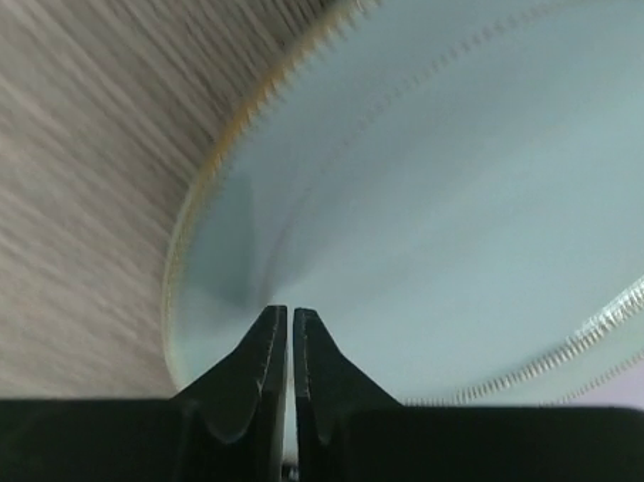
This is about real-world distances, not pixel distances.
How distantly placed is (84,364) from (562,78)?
0.523ft

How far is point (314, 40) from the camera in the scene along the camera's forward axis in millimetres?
112

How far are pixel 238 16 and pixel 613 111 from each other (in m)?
0.11

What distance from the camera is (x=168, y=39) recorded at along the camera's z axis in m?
0.11

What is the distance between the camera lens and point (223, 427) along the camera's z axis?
70 mm

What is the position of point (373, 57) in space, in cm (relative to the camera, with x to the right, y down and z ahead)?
(1.1, -3.8, 11.7)

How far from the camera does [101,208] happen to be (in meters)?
0.14

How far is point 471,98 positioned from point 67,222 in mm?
104

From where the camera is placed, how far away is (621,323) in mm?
245

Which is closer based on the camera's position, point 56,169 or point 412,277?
point 56,169

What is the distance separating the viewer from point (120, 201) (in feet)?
0.44

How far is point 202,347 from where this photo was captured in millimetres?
170

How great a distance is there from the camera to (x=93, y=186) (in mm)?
130

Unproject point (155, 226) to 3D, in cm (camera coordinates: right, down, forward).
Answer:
(-4.4, -0.4, 14.4)

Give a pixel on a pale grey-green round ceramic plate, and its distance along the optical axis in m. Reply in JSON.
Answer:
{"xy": [479, 194], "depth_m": 0.164}

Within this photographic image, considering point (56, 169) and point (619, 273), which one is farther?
point (619, 273)

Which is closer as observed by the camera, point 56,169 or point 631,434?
point 631,434
